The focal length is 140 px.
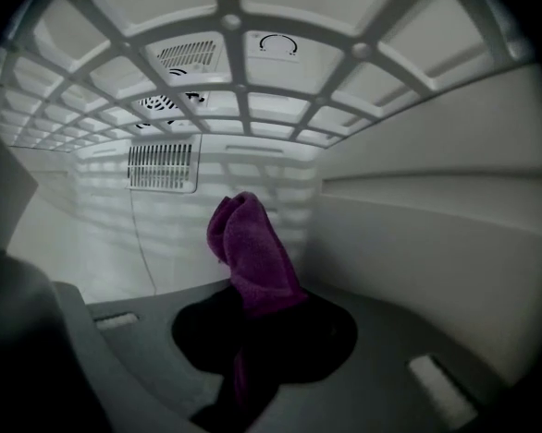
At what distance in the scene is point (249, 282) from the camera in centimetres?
8.1

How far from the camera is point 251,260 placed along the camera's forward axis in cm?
8.6

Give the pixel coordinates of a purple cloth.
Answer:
[250, 248]

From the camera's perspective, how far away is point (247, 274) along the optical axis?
0.273 feet

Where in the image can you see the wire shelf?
[236, 87]

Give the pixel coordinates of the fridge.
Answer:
(429,245)

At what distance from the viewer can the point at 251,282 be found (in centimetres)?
8.1

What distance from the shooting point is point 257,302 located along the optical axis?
0.076m

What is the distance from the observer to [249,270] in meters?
0.084

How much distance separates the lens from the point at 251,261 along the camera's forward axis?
0.085 metres
